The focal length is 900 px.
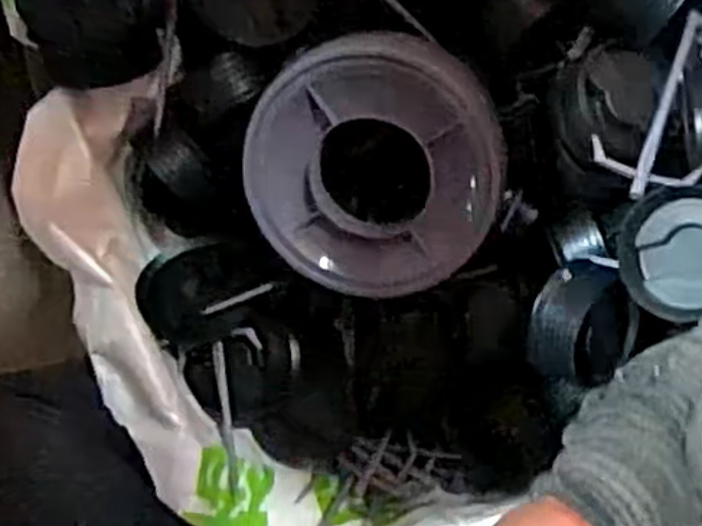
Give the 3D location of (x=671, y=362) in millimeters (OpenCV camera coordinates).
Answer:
(172, 54, 464)

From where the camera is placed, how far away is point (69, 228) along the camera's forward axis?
58.6 cm

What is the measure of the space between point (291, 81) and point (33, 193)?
6.81 inches

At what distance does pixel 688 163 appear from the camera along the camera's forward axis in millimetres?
494

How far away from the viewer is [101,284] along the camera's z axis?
578 millimetres

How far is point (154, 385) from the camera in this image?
576 millimetres

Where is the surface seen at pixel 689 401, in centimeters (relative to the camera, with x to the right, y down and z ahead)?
(17.7, 7.3, 45.1)

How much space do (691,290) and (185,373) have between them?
33.6cm

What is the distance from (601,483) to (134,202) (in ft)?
1.196

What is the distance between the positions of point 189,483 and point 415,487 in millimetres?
157

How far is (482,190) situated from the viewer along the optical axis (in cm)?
54.0

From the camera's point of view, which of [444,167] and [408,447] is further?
[408,447]

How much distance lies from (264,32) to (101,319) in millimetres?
202

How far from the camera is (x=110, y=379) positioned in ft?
1.948

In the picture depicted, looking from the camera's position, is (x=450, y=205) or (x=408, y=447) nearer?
(x=450, y=205)

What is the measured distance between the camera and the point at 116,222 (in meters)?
0.613

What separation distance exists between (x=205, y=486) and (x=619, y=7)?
15.90 inches

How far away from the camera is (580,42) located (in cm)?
55.6

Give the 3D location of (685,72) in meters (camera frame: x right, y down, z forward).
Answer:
(0.197, -0.112, 0.509)

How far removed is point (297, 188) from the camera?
55.1 centimetres
